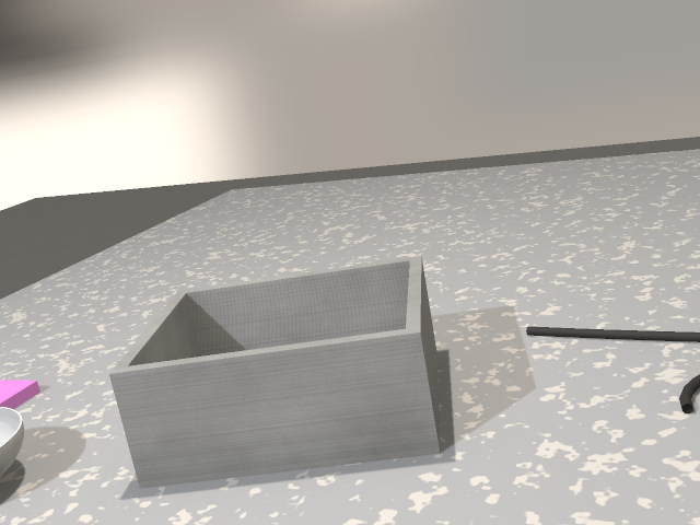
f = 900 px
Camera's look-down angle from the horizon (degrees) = 16
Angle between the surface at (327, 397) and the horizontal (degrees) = 90
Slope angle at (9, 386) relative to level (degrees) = 0
